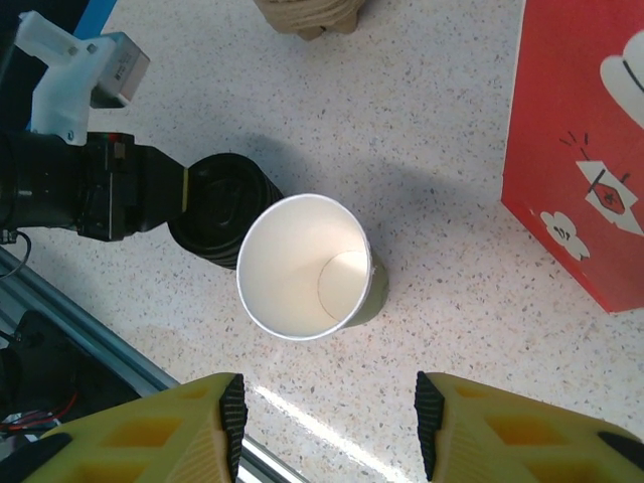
Is a leftward sweep from the image centre the one that risks meeting the red bag at (x=574, y=176)?

no

If you were moving the red bag at (x=574, y=176) instead, would you move it right or left, as the camera sees it, to put it dead centre?

left

